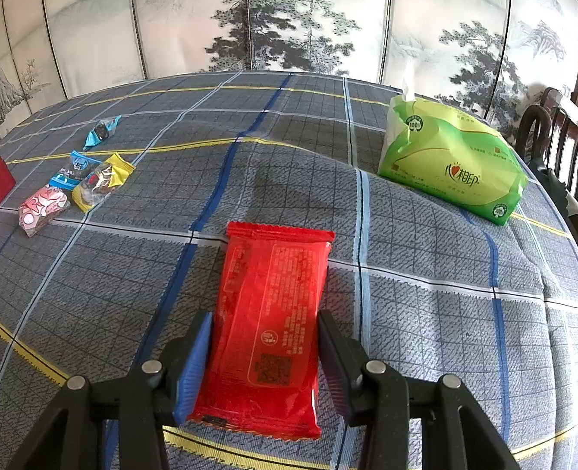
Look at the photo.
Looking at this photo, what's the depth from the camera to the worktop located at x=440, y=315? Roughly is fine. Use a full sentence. The distance between the camera and the worktop located at x=440, y=315 comes out to 13 cm.
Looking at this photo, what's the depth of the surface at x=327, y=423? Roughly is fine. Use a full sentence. The distance between the camera and the surface at x=327, y=423 comes out to 9 cm.
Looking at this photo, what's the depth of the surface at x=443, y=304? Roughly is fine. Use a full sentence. The distance between the camera and the surface at x=443, y=304 comes out to 13 cm.
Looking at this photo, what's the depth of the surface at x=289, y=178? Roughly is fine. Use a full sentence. The distance between the camera and the surface at x=289, y=178 comes out to 19 cm.
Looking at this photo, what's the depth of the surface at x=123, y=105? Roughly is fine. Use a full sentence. The distance between the camera and the surface at x=123, y=105 comes out to 36 cm.
